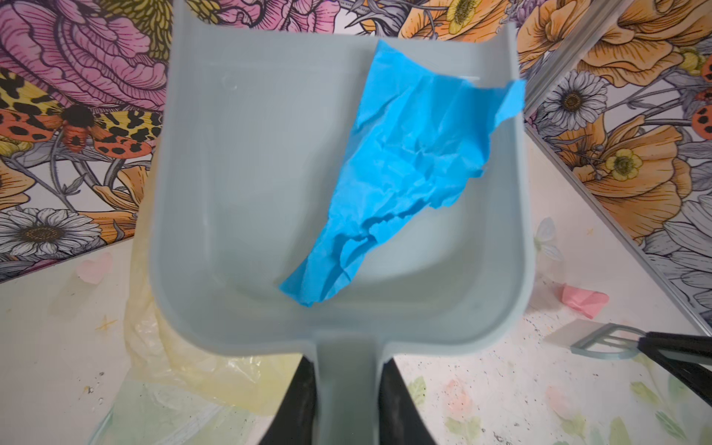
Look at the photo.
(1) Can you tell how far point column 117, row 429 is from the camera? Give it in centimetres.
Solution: 33.0 cm.
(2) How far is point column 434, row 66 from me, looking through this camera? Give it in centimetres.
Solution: 10.4 cm.
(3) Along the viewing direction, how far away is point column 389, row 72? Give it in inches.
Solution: 4.1 in.
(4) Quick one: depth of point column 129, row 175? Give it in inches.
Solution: 14.0 in.
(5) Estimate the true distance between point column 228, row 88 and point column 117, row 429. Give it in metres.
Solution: 0.465 m.
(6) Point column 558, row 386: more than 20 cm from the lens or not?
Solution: Yes.
